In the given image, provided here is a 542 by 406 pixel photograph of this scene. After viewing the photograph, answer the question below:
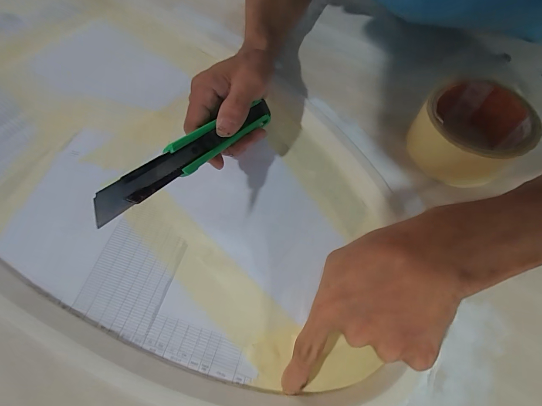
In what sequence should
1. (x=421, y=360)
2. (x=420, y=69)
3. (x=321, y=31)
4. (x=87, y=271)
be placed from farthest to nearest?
(x=321, y=31), (x=420, y=69), (x=87, y=271), (x=421, y=360)

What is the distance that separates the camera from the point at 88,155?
1.026ft

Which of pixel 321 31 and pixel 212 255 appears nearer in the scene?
pixel 212 255

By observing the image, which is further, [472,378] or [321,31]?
[321,31]

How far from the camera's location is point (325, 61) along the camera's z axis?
0.36m

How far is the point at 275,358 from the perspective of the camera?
222 mm

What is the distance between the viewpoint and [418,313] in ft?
0.55

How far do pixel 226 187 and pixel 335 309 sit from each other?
16.3 centimetres

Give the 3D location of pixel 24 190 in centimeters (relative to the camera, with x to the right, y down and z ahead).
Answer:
(-25.9, -1.4, 29.6)

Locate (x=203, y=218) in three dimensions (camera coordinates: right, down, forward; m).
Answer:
(-0.066, 0.015, 0.273)

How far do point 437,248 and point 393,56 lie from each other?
0.933ft

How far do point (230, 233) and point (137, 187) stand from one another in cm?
10.6

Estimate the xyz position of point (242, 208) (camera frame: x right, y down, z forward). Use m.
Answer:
(-0.028, 0.005, 0.281)

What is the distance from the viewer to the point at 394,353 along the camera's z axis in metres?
0.17

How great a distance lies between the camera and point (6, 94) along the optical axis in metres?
0.35

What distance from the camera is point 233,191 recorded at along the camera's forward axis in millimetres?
288

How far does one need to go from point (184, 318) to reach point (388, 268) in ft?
0.56

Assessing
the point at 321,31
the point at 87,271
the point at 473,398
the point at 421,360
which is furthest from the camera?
the point at 321,31

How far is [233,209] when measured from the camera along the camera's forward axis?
0.28 meters

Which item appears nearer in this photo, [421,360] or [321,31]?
[421,360]

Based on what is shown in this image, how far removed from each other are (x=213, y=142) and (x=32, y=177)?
222 millimetres

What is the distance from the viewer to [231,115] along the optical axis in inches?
9.32

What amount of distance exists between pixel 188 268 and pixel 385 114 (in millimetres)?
260
